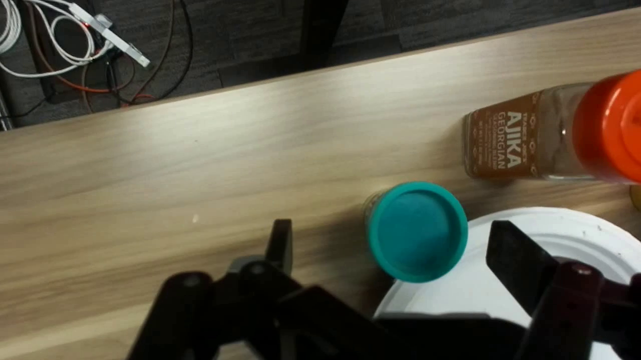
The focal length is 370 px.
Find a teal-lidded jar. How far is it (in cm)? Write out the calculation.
Pixel: (420, 232)
Edges: (399, 184), (436, 278)
Size in pixels = sqrt((436 - 399)^2 + (278 - 184)^2) = 101 px
Physical size: about 5.1 cm
Depth = focal length * physical size / size in pixels = 370 * 5.1 / 101 = 18.7 cm
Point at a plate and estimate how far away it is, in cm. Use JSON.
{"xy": [566, 222], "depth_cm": 22.3}
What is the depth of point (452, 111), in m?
0.24
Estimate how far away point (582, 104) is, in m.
0.15
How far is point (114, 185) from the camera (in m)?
0.22
